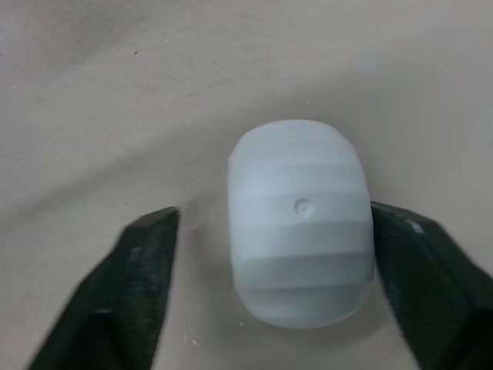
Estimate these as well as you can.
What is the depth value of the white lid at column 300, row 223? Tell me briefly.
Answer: It's about 79 millimetres away.
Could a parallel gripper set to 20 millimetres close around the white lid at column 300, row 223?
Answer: No.
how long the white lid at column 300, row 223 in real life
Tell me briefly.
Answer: Roughly 63 millimetres at its longest.
